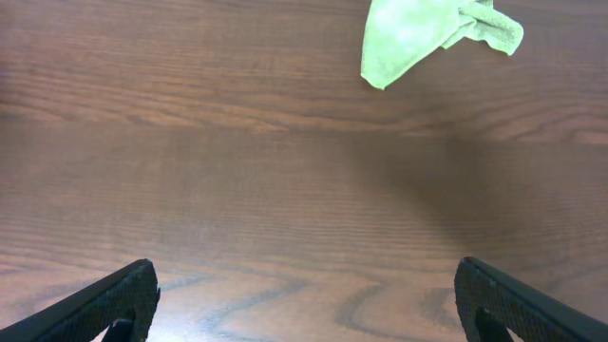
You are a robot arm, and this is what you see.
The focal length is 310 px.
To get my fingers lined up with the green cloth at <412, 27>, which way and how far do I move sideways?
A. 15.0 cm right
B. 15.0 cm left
A
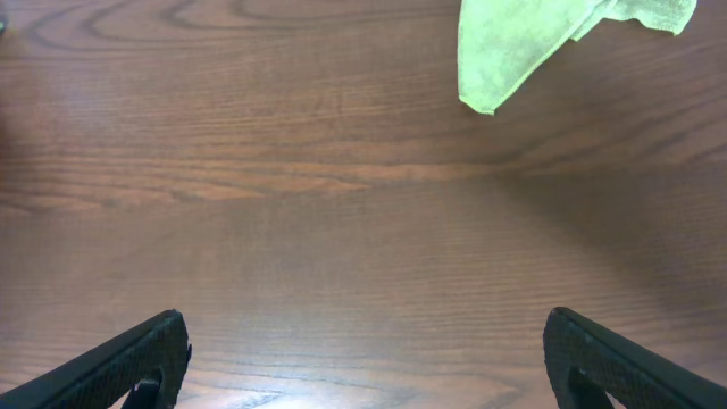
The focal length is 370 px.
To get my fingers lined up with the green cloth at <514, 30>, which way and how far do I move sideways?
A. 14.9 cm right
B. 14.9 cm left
A
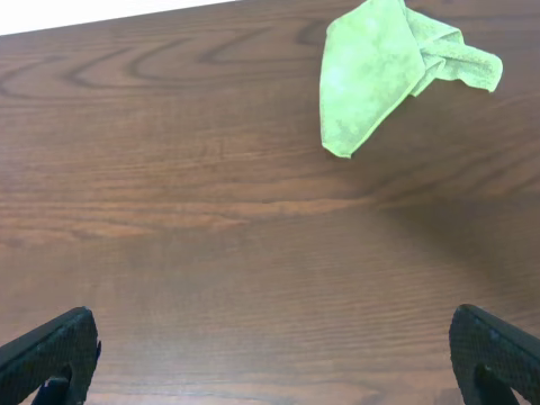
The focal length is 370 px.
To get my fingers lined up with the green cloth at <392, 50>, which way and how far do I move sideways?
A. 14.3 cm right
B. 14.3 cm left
A
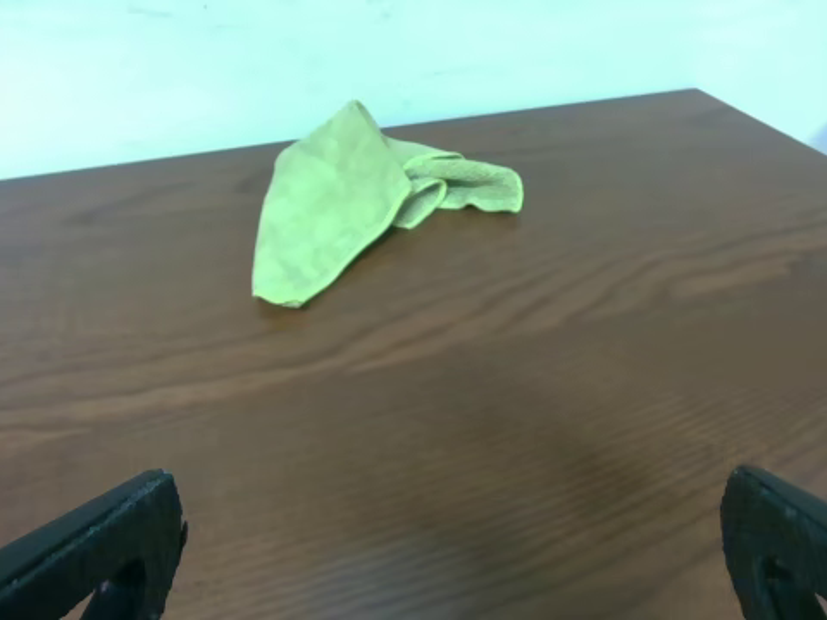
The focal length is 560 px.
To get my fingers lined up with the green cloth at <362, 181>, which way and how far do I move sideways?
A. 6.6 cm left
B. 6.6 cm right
A
